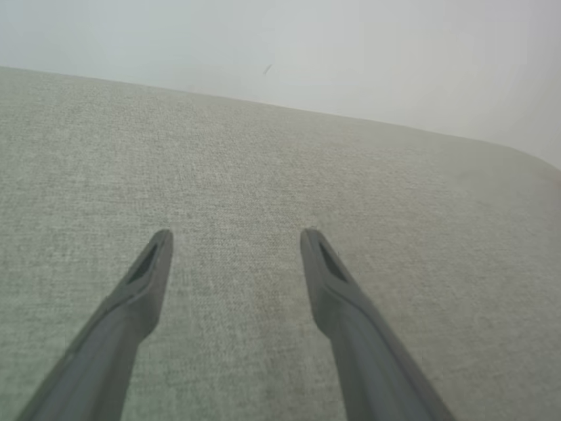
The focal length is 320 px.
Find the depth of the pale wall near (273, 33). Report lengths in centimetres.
47.2
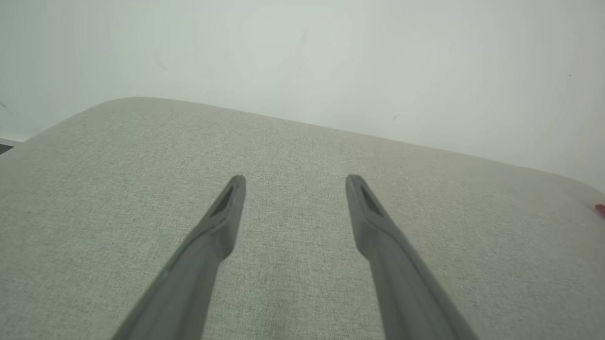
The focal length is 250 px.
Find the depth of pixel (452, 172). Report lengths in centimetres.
39.6
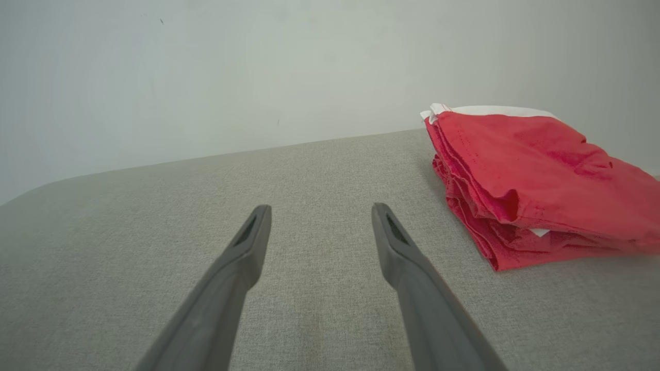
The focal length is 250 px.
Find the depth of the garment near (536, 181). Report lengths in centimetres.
18.8
